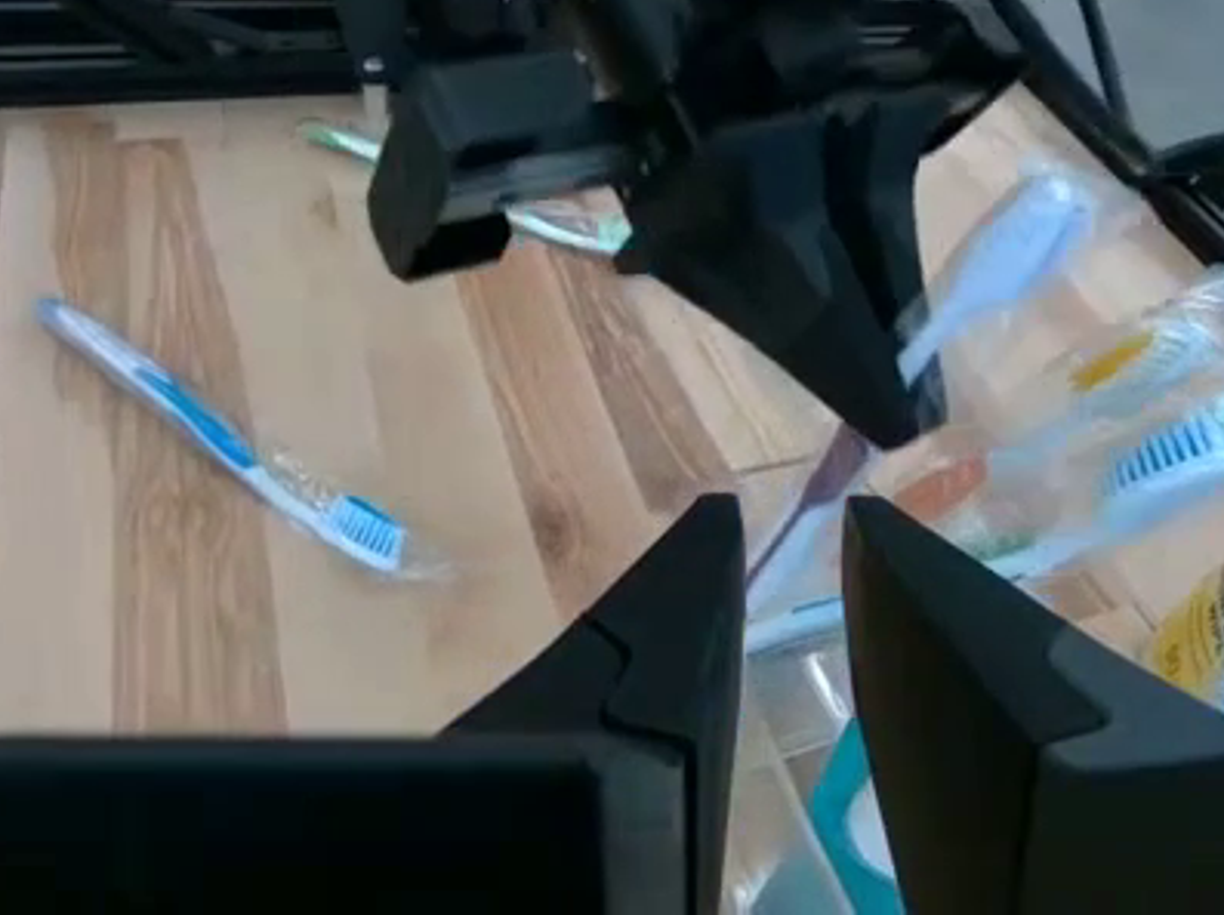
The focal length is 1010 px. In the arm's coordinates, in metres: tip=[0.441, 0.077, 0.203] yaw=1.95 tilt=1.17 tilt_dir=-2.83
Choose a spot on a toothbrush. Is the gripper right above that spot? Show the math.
Toothbrush: at (343, 519)
Where the gripper would land: below the image
Gap right in the image ≈ -0.099 m
Gap up in the image ≈ 0.140 m
Image right, in the arm's axes = (cos(yaw), sin(yaw)) = (cos(1.95), sin(1.95)) = (-0.370, 0.929)
Image up, in the arm's axes = (-sin(yaw), cos(yaw)) = (-0.929, -0.370)
Move = gap right * image right + gap up * image up = -0.099 * (-0.370, 0.929) + 0.140 * (-0.929, -0.370) = (-0.093, -0.144) m
New position = tip + move = (0.441, 0.077) + (-0.093, -0.144) = (0.348, -0.067) m
Distance to move = sqrt((-0.093)^2 + (-0.144)^2) = 0.171 m
Lined up (within 0.02 m)? 0.171 >= 0.02, so no
